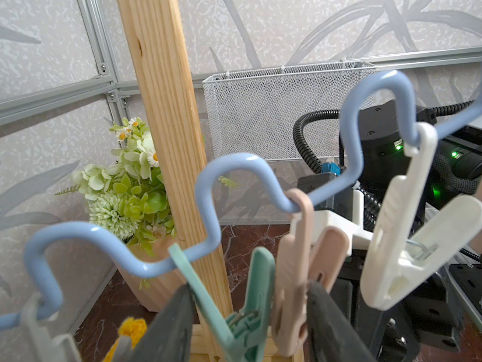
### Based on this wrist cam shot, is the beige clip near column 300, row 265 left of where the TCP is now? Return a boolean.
false

